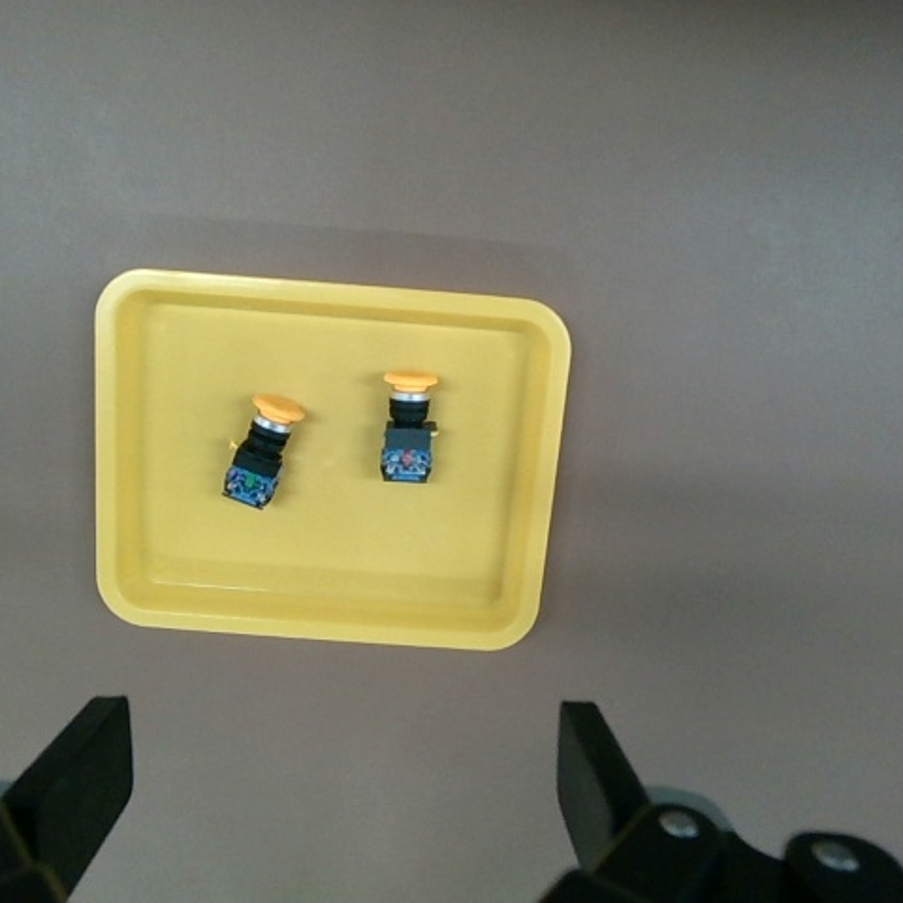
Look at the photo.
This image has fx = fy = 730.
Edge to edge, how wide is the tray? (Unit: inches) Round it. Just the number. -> 13
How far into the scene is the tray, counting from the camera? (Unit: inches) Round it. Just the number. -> 23
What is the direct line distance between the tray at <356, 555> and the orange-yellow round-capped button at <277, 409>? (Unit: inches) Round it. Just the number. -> 5
